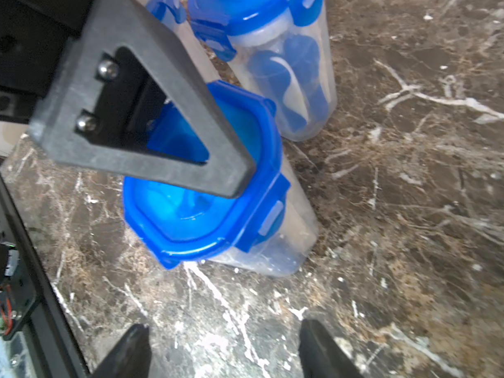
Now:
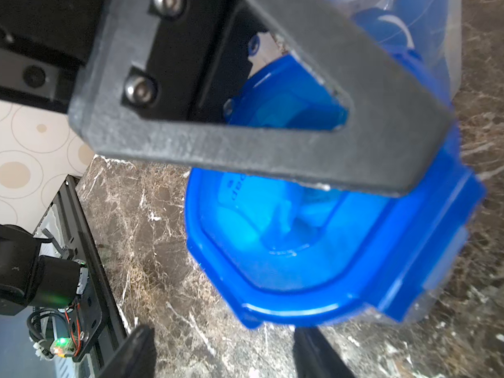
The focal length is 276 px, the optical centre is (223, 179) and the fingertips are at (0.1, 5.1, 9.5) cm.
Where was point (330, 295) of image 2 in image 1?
[210, 239]
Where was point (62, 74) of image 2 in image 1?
[21, 99]
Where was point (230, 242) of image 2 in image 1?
[155, 214]
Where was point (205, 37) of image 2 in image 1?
[132, 89]
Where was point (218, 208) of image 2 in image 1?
[148, 191]
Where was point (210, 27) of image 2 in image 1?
[136, 84]
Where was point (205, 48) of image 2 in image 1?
[133, 95]
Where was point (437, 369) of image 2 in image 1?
[303, 304]
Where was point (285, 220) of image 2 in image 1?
[191, 199]
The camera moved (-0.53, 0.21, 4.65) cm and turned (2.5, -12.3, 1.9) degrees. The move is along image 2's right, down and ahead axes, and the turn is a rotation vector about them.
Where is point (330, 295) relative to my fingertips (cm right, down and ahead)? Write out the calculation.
In image 1: (210, 239)
Lens distortion: small
Corrected for the turn = (210, 239) rotated by (-2.5, 12.3, -1.9) degrees = (272, 252)
Parallax in x = 272 − 330 = -58 px
Pixels from centre = 272 − 223 = 49 px
Depth = (focal length × move right − pixels from centre × move ahead) / parallax = (276 × (-0.53) − 49 × 4.65) / (-58) = (-146.28 − 227.85) / (-58) = -374.13 / (-58) = 6.5 cm
Right of the camera ≈ 2.5 cm
Down from the camera ≈ 2.5 cm
Offset = (right, down, depth) − fingertips = (2.5, 2.5, 6.5) − (0.1, 5.1, 9.5) = (2.4, -2.6, -3.0) cm
Would the fingertips close on that exact spot? no
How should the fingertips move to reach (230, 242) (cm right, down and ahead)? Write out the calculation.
In image 1: (155, 214)
Lens distortion: small, but non-square pixels can throw off triangulation
Depth by eye ≈ 8.6 cm
Right of the camera ≈ 0.2 cm
Down from the camera ≈ 1.8 cm
Offset = (right, down, depth) − fingertips = (0.2, 1.8, 8.6) − (0.1, 5.1, 9.5) = (0.1, -3.3, -0.9) cm
Would the fingertips close on that exact spot? no
